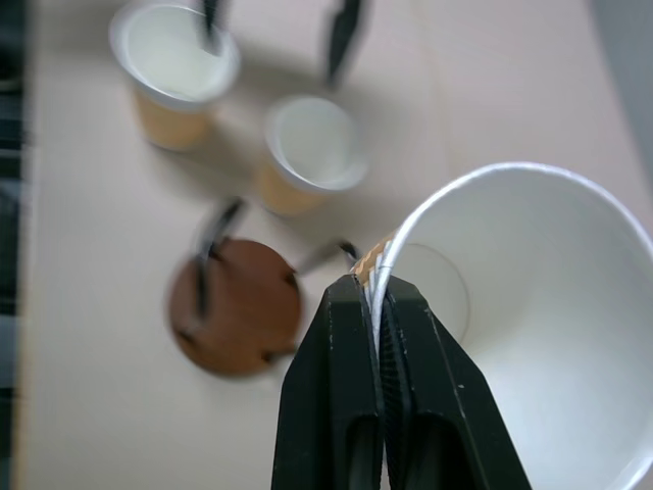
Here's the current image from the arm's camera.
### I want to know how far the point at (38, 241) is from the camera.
Depth: 0.276 metres.

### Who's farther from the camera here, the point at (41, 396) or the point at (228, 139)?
Looks like the point at (228, 139).

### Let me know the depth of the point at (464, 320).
That's 0.156 metres.

